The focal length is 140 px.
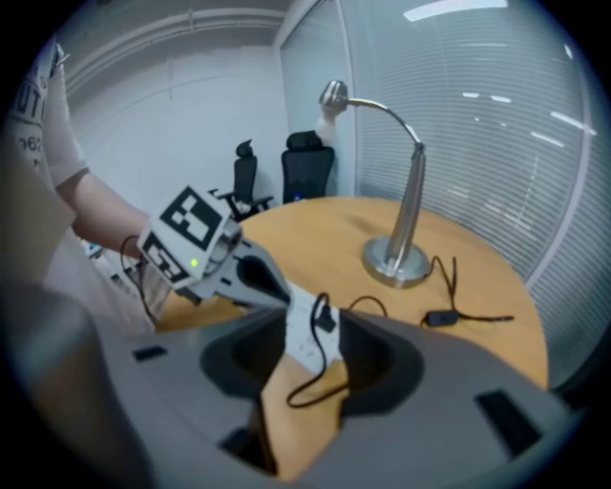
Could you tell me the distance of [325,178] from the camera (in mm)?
1062

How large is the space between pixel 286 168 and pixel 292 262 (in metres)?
1.158

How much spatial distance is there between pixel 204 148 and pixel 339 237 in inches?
76.39

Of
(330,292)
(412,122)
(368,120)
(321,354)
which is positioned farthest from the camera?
(368,120)

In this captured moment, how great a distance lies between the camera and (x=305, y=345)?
0.168 meters

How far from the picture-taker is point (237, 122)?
132.7 centimetres

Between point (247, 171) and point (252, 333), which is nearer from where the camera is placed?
point (252, 333)

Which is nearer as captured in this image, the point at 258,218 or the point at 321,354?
the point at 321,354

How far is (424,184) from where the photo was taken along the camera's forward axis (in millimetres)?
542

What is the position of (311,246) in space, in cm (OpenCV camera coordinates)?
(0.9, 1.7, 38.2)

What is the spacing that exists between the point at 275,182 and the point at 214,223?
196.8 centimetres

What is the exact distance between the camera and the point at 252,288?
0.169m

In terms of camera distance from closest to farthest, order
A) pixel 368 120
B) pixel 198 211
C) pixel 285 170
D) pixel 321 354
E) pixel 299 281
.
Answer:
pixel 198 211
pixel 321 354
pixel 299 281
pixel 368 120
pixel 285 170

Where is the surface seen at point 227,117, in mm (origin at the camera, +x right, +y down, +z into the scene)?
(-951, -1450, 1254)

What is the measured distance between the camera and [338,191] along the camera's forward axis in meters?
1.161

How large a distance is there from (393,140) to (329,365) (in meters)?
0.896

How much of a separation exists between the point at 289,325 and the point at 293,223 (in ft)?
1.227

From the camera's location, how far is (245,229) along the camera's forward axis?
0.496m

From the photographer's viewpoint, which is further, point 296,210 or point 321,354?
point 296,210

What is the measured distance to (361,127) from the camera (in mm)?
711

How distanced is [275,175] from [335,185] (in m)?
1.049

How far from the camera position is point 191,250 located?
10.7 cm

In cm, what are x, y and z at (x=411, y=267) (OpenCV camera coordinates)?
(20.9, 5.5, 25.1)
